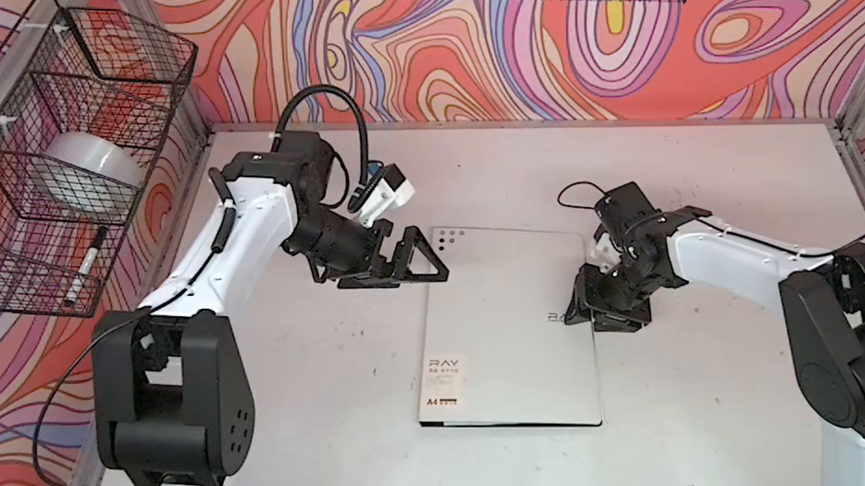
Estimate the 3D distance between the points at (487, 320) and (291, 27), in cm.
58.0
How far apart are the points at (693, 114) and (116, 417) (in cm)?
105.9
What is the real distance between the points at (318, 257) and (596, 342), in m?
0.419
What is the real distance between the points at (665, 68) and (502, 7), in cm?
30.9
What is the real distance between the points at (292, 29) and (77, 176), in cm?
49.7
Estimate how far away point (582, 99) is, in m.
1.251
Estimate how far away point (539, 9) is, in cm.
111.1
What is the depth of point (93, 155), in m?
0.749
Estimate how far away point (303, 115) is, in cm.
125.7
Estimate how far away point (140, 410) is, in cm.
48.8
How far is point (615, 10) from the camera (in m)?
1.121
